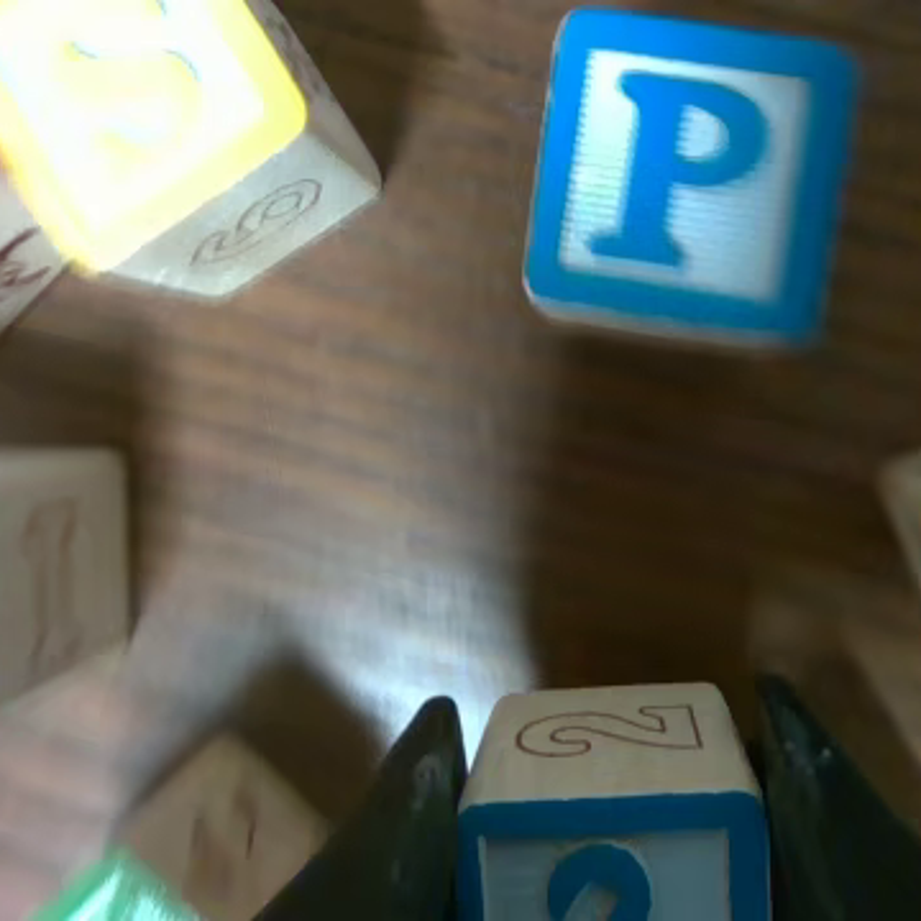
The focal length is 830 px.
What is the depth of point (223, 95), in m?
0.085
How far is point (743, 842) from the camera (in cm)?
7.4
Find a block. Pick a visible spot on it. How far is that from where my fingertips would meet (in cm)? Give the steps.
Where the fingertips would meet: pixel (580, 761), depth ≈ 9.5 cm
Block: pixel (610, 804), depth ≈ 7.3 cm
Forward = object depth − fingertip depth = 7.3 − 9.5 = -2.2 cm
Right of the fingertips ≈ 0.3 cm
Down from the fingertips ≈ -0.4 cm
Total distance = √(forward² + right² + down²) = √((-2.2)² + 0.3² + (-0.4)²) = 2.3 cm
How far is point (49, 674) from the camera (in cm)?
10.5
